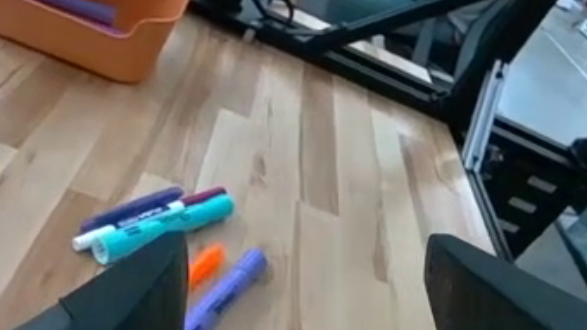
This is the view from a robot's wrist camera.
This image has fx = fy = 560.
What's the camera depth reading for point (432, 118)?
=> Somewhere near 81.4 cm.
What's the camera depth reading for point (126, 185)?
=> Somewhere near 42.5 cm.
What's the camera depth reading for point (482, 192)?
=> Somewhere near 69.6 cm.
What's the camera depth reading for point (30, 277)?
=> Somewhere near 32.6 cm.
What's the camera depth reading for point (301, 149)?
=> Somewhere near 58.4 cm.
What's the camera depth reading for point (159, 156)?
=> Somewhere near 46.9 cm.
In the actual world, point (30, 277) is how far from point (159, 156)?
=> Approximately 16.7 cm.
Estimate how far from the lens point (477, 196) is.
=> It's 68.3 cm away.
